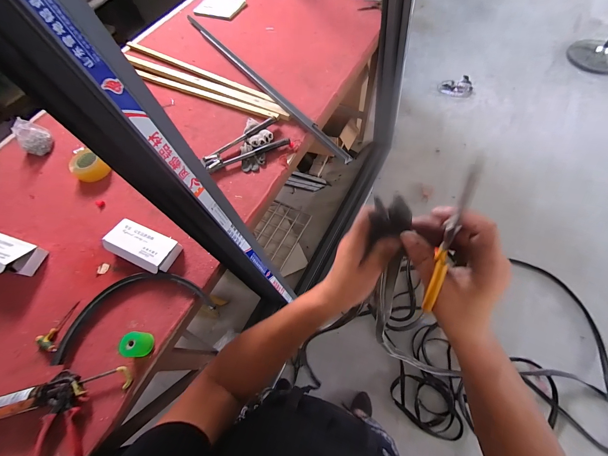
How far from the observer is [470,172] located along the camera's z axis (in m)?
1.94

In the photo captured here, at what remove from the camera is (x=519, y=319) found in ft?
4.81

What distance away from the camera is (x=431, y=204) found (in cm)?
175.9

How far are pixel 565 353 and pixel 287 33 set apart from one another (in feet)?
7.08

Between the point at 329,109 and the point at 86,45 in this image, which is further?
the point at 329,109

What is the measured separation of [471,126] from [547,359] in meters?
1.66

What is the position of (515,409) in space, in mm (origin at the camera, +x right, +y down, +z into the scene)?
(208, 178, 259)

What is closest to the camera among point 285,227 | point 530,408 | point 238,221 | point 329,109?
point 530,408

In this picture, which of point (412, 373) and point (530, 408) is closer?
point (530, 408)

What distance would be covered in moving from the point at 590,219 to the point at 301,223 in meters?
1.89

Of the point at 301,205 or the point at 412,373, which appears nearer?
the point at 412,373

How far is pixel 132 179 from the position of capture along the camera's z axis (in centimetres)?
45.6

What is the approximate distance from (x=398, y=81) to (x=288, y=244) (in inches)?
43.98

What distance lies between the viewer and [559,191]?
73.40 inches

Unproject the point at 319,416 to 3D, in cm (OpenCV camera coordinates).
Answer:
(2.5, 30.8, 43.2)

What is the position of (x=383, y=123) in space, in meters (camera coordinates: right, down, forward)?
(0.486, -0.637, 1.605)

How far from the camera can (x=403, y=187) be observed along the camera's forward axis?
1.92 metres

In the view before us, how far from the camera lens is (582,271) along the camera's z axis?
5.360ft

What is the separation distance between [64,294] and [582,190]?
2.87 meters

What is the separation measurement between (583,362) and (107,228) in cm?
218.2

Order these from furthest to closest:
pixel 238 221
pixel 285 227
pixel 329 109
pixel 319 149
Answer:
1. pixel 319 149
2. pixel 285 227
3. pixel 329 109
4. pixel 238 221

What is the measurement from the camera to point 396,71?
4.652 ft

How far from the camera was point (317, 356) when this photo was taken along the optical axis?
1416 millimetres
